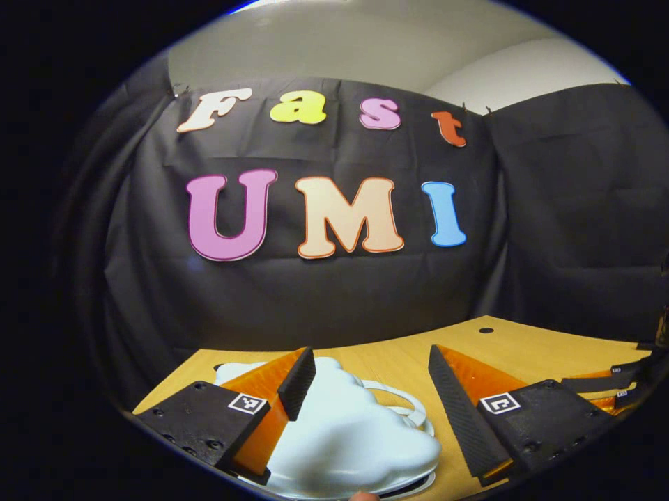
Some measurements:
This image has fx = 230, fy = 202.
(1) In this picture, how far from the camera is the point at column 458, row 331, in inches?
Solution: 25.1 inches
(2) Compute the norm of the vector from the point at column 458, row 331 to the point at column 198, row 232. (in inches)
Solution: 37.3 inches
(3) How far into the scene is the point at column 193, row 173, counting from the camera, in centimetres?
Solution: 62.7 centimetres
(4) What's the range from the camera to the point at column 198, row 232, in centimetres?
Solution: 62.5 centimetres
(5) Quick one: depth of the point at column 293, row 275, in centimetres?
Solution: 66.3 centimetres
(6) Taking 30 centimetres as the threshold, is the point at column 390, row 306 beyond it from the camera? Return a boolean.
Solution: true
